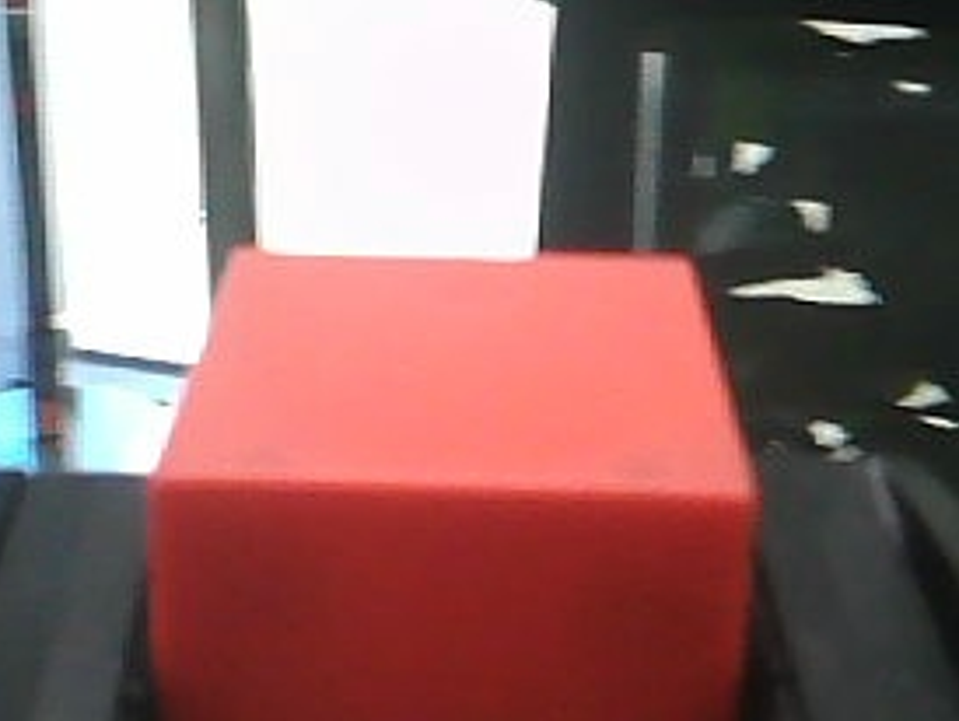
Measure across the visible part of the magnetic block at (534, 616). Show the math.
True size: about 3.1 cm
Edge pixels: (151, 613), (746, 618)
Apparent size = sqrt((746 - 151)^2 + (618 - 613)^2) = 595 px
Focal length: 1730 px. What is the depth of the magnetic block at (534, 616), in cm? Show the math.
Depth = focal length * true size / apparent size = 1730 * 3.1 / 595 = 9.0 cm
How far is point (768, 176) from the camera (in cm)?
66.5
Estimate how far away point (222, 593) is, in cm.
8.9
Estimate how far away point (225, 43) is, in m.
1.280
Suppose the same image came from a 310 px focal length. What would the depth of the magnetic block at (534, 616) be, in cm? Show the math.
Depth = focal length * true size / apparent size = 310 * 3.1 / 595 = 1.6 cm
